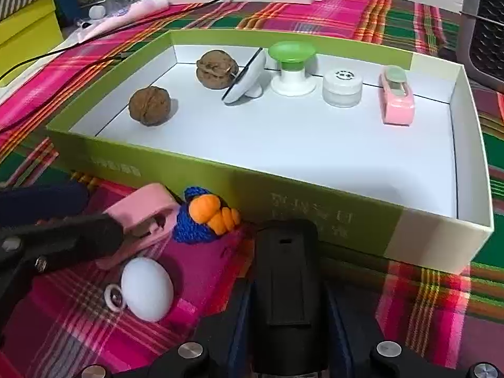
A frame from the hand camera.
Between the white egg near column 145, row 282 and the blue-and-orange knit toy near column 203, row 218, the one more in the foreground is the white egg.
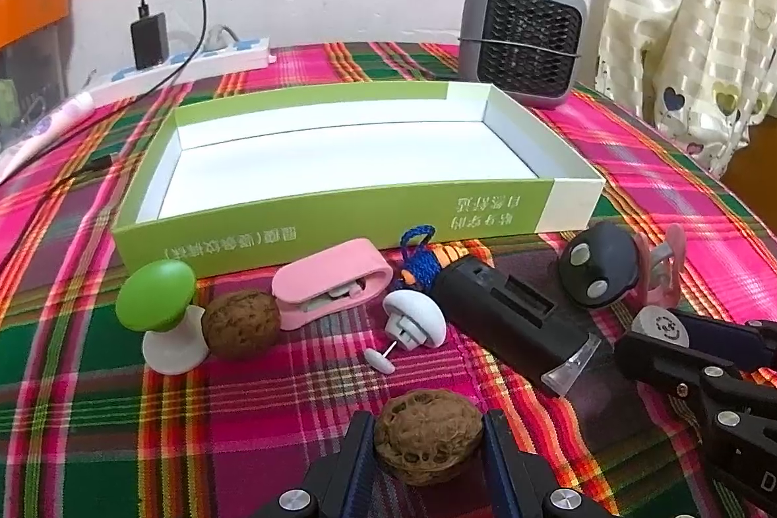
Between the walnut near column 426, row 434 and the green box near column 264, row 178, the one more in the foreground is the walnut.
